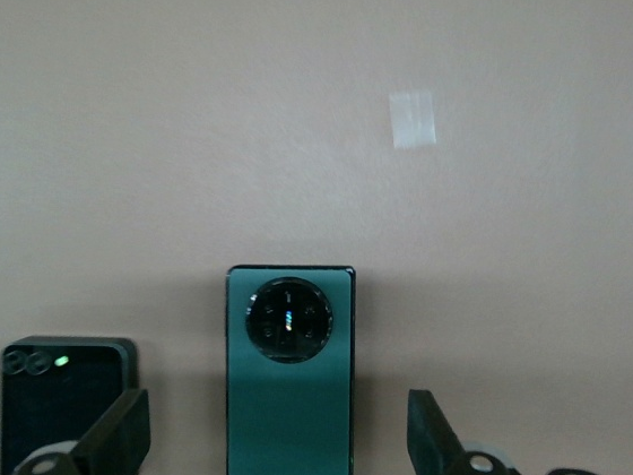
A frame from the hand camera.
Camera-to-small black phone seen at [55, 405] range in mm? Approximately 234 mm.
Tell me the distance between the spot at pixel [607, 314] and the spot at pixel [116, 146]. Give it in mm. Approximately 297 mm.
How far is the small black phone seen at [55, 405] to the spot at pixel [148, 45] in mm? Approximately 206 mm.
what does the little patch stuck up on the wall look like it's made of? clear or whitish tape
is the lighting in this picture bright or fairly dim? fairly dim and soft
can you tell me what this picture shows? a green phone with a round camera bump stands against a plain pale wall, with a black phone to its left, dark gripper fingers at the bottom and a bit of tape on the wall.
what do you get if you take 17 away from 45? 45 minus 17 is 28.
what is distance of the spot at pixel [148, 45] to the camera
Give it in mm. The depth is 246 mm.
